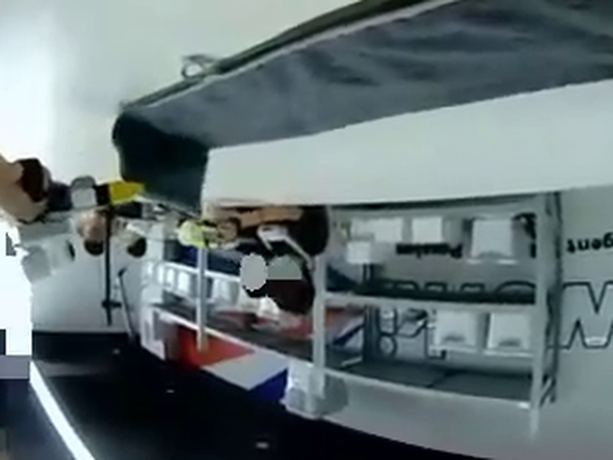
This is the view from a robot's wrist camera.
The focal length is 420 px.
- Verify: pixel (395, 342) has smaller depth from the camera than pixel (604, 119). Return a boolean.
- False
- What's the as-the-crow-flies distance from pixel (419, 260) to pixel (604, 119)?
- 2.79 m
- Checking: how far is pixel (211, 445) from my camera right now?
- 3.37 m
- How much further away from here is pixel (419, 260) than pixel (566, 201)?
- 0.75 m
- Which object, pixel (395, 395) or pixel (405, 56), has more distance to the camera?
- Pixel (395, 395)
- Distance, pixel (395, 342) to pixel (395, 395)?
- 0.48 m
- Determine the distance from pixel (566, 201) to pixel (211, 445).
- 3.48 m
